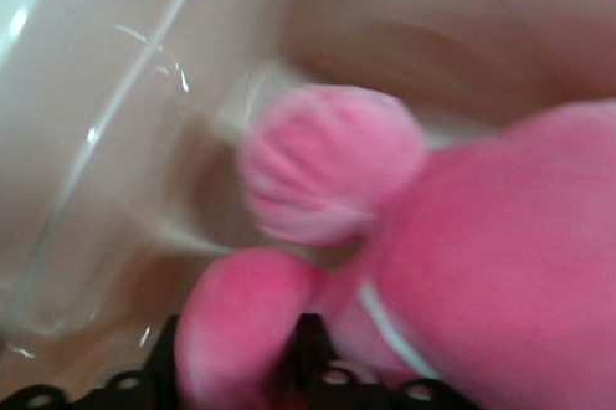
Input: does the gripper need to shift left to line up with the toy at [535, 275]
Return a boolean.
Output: false
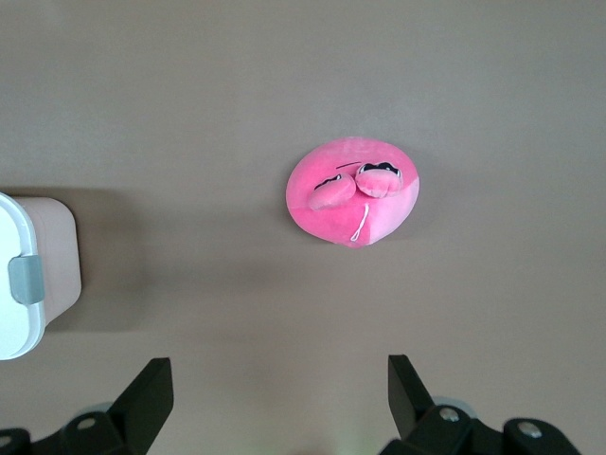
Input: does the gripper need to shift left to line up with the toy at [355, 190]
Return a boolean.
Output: false
